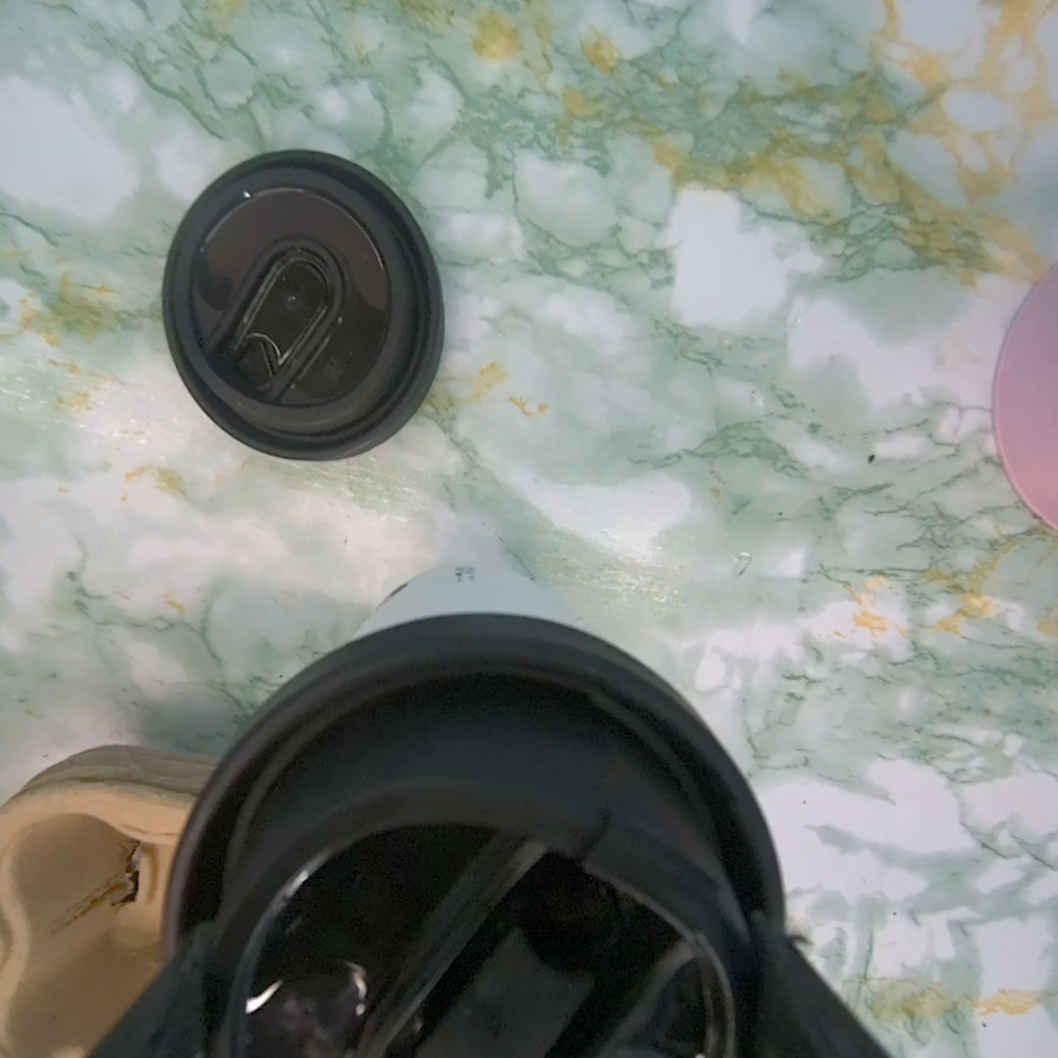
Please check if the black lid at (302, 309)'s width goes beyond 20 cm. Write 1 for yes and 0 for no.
0
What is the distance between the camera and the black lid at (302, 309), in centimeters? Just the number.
21
